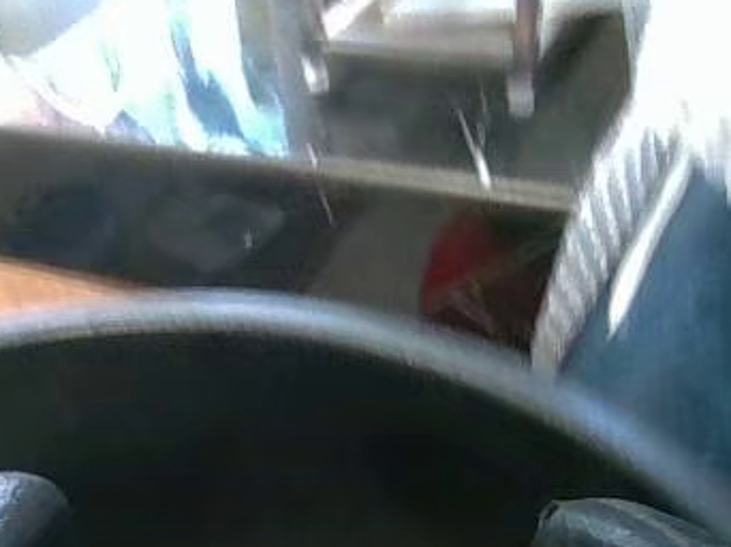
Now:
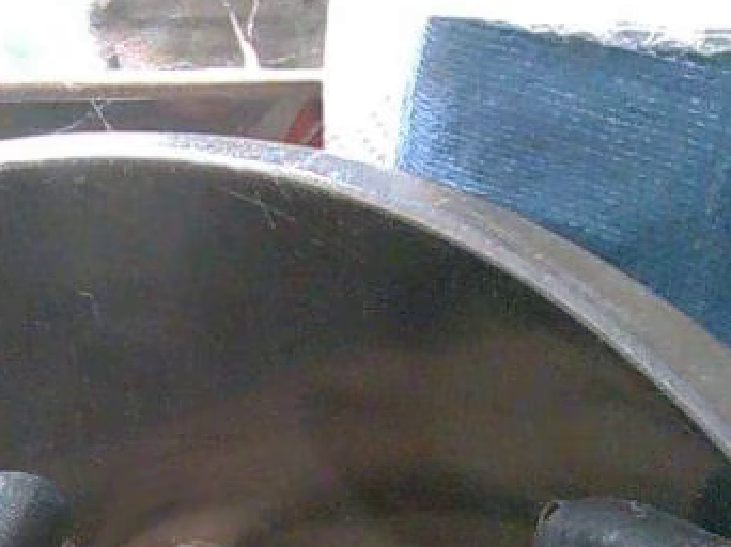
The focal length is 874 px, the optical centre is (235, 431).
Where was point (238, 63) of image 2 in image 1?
[469, 172]
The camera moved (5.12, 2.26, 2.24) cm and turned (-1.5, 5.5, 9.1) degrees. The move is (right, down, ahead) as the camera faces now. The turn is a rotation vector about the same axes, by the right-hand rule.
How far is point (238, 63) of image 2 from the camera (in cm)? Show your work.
Match in image 1: (469, 172)
Lens distortion: small
With the camera's turn undone = (469, 172) rotated by (1.5, -5.5, -9.1) degrees = (338, 125)
Parallax in x = 338 − 238 = 100 px
Pixels from centre = 338 − 235 = 103 px
Depth = (focal length × move right − pixels from centre × move ahead) ÷ parallax = (874 × 5.12 − 103 × 2.24) ÷ 100 = (4474.88 − 230.72) ÷ 100 = 4244.16 ÷ 100 = 42.4 cm
